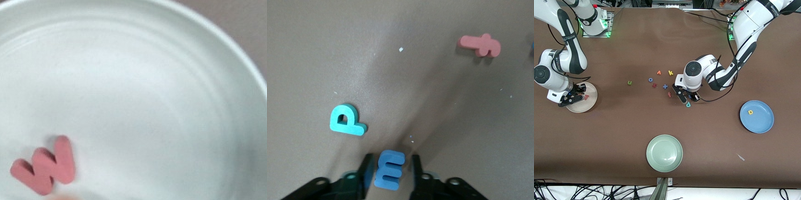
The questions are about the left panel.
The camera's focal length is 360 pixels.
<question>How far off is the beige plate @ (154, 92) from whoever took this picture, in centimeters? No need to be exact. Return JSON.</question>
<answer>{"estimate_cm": 19}</answer>
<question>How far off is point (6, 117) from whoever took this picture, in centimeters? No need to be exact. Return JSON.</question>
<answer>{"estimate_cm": 18}</answer>
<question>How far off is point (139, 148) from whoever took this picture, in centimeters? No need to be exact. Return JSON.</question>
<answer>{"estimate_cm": 20}</answer>
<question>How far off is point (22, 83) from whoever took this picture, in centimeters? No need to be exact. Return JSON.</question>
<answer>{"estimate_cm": 18}</answer>
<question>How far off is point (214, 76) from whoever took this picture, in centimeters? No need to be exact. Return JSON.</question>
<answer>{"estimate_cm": 18}</answer>
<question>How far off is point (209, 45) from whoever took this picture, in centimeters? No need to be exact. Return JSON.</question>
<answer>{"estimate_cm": 17}</answer>
